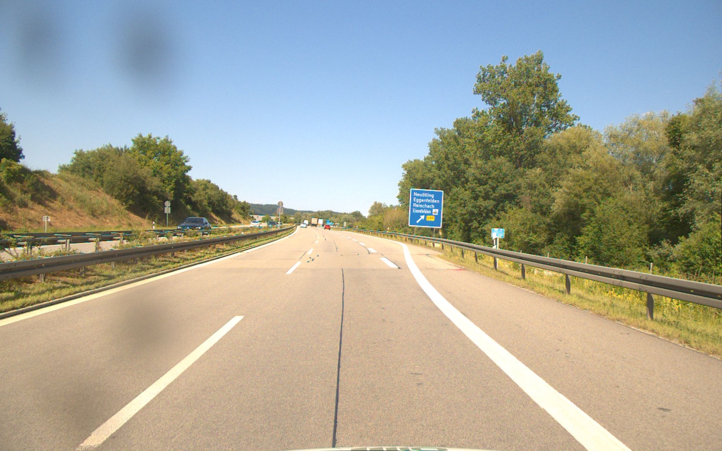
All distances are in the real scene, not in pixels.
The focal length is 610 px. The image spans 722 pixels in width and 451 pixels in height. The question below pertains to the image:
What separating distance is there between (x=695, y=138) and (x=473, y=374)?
3541cm

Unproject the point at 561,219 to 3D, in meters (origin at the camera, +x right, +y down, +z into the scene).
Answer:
(20.38, -0.27, 63.54)

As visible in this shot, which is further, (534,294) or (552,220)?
(552,220)

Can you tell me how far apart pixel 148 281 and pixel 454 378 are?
12.3m

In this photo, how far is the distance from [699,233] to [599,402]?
101ft

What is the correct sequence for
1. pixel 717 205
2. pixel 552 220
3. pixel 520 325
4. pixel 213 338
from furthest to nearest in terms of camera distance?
pixel 552 220, pixel 717 205, pixel 520 325, pixel 213 338

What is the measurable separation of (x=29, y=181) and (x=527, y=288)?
176ft

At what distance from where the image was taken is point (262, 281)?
654 inches

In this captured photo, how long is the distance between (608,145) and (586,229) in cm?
1323

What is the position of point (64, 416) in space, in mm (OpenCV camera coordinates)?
(-2451, 1503, 4924)

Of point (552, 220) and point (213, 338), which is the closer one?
point (213, 338)

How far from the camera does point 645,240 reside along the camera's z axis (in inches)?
1842

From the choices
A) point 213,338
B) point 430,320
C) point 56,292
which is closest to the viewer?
point 213,338

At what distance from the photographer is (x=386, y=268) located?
21.2m

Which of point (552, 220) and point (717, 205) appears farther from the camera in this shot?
point (552, 220)

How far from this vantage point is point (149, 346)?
7725 mm

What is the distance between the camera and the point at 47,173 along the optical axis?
66.7 meters

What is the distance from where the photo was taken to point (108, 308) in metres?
11.2

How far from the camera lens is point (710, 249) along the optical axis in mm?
30727

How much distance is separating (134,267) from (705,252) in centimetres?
2781

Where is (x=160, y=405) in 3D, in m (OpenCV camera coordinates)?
(-1.77, 1.50, 5.22)

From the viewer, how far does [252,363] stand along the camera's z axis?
6812 millimetres

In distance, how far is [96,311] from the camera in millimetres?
10843
